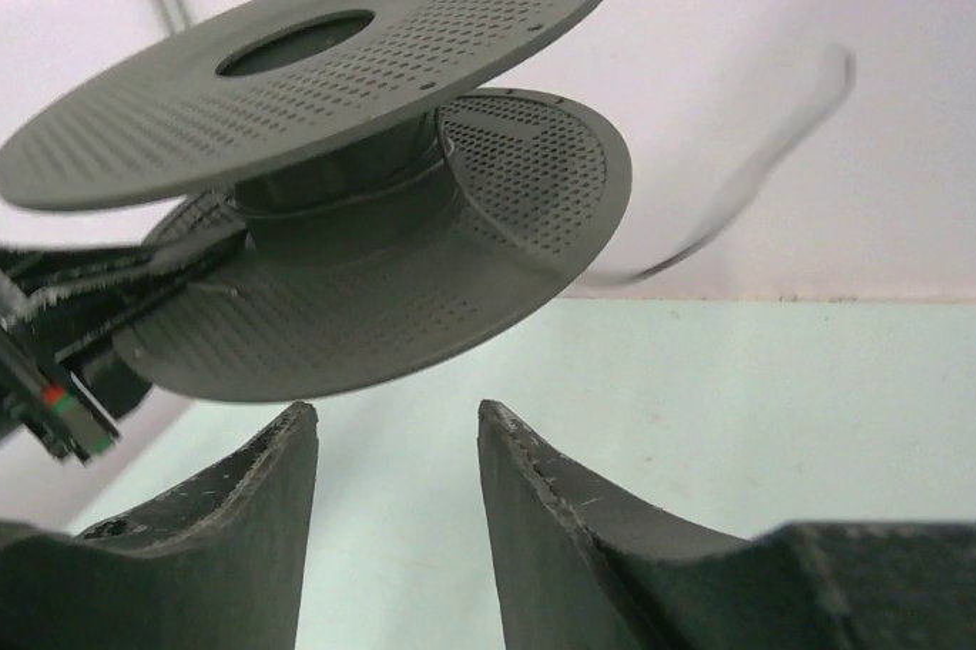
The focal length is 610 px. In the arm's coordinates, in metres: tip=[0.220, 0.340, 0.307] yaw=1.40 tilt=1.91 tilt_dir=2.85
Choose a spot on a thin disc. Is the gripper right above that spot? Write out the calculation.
Thin disc: pixel (270, 334)
Spot straight below the gripper: (396, 414)
Gap right in the image ≈ -0.036 m
Gap up in the image ≈ 0.039 m
Image right, in the arm's axes = (cos(yaw), sin(yaw)) = (cos(1.40), sin(1.40)) = (0.170, 0.985)
Image up, in the arm's axes = (-sin(yaw), cos(yaw)) = (-0.985, 0.170)
Move = gap right × image right + gap up × image up = -0.036 × (0.170, 0.985) + 0.039 × (-0.985, 0.170) = (-0.045, -0.029) m
Goal = tip + move = (0.220, 0.340) + (-0.045, -0.029) = (0.175, 0.311) m
Length of the move = √((-0.045)² + (-0.029)²) = 0.054 m
Lined up (within 0.02 m)? 0.054 ≥ 0.02, so no
